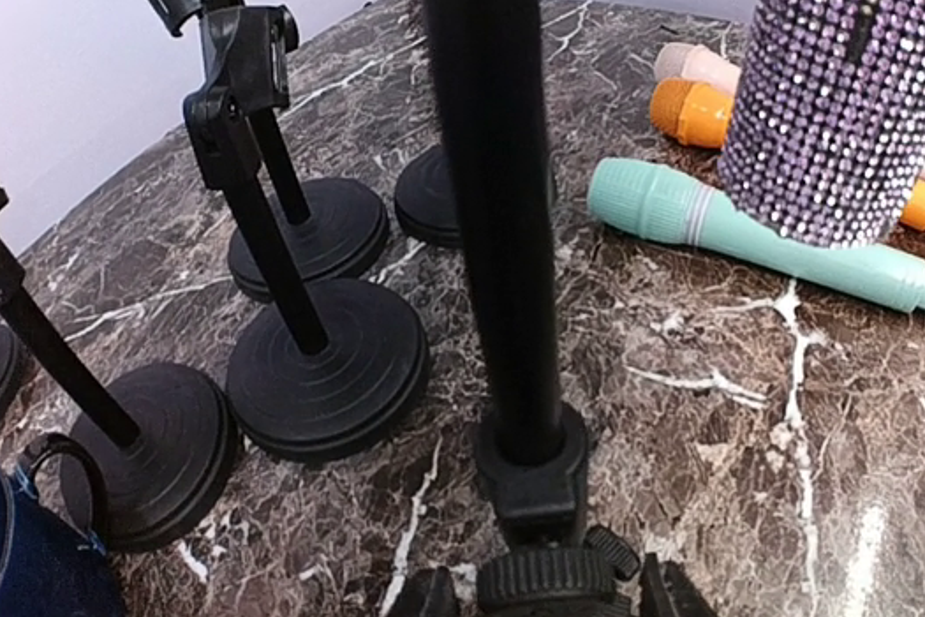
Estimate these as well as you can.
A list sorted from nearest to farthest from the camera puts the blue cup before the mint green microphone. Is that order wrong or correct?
correct
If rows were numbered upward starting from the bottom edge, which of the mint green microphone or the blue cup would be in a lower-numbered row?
the blue cup
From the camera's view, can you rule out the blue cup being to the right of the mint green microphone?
yes
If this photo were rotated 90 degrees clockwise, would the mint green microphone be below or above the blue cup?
below
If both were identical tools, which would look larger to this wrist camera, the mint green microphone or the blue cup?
the blue cup
